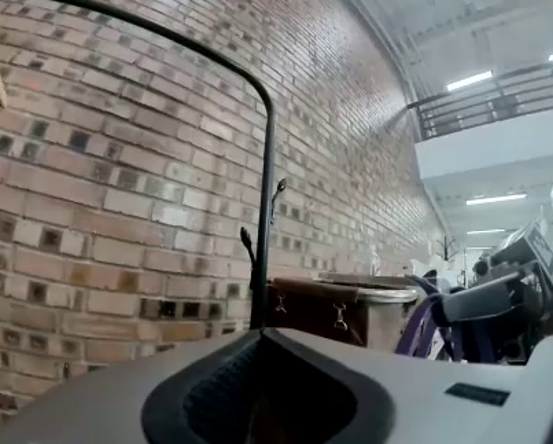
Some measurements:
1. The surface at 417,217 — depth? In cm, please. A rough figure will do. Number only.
243
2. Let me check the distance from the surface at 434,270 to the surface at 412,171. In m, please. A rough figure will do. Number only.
2.44
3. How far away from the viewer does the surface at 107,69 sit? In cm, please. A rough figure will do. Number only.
40
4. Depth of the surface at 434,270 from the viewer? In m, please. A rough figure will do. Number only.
0.65
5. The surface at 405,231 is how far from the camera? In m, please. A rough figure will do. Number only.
1.94
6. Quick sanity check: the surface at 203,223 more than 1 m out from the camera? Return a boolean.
false
